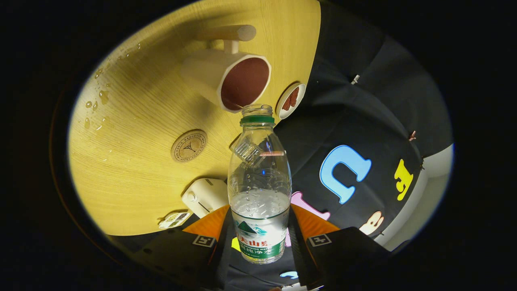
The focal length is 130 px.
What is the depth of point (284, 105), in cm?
51.1
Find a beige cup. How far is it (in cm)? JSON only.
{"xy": [243, 75], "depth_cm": 15.1}
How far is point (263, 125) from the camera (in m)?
0.107
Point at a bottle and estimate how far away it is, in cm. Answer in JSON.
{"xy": [259, 172], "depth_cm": 9.9}
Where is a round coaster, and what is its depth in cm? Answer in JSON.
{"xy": [189, 144], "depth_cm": 24.0}
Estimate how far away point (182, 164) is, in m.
0.259
